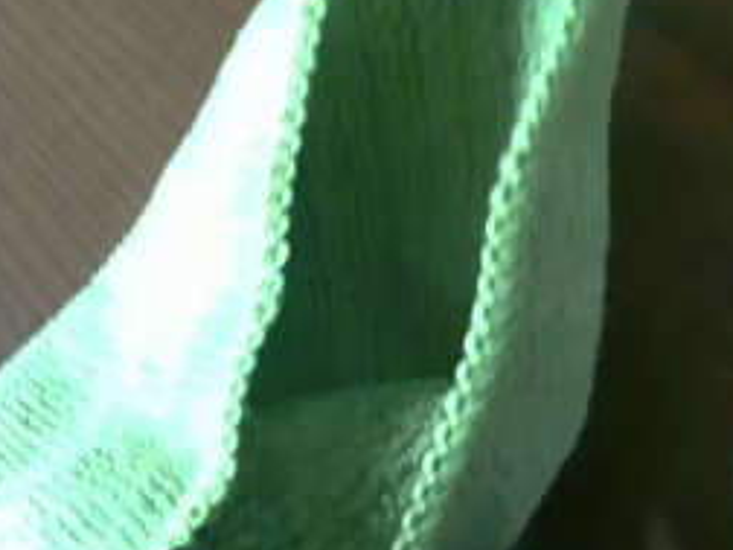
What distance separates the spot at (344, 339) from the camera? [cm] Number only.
9.8
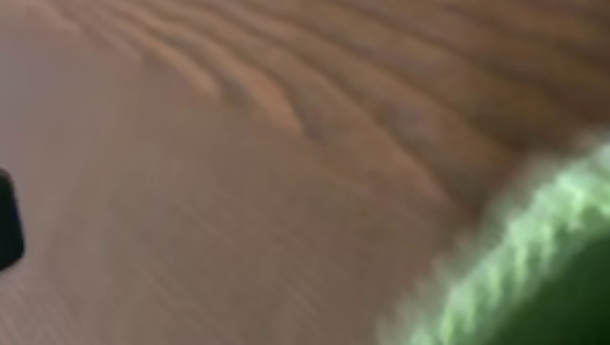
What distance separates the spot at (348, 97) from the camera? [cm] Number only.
25.2
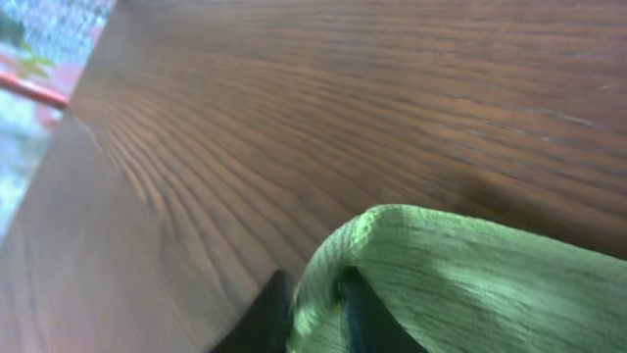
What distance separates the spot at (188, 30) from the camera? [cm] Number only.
32.3
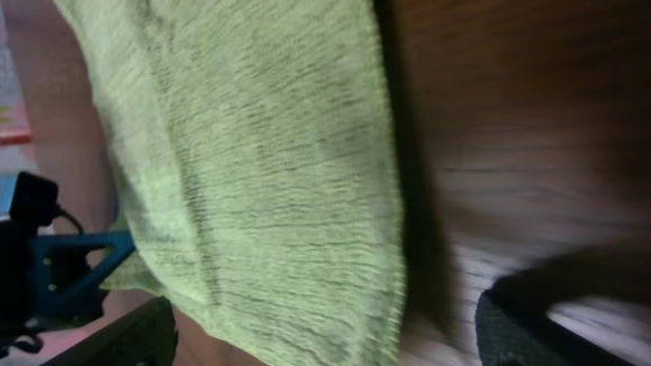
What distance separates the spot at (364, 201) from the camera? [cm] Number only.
11.5
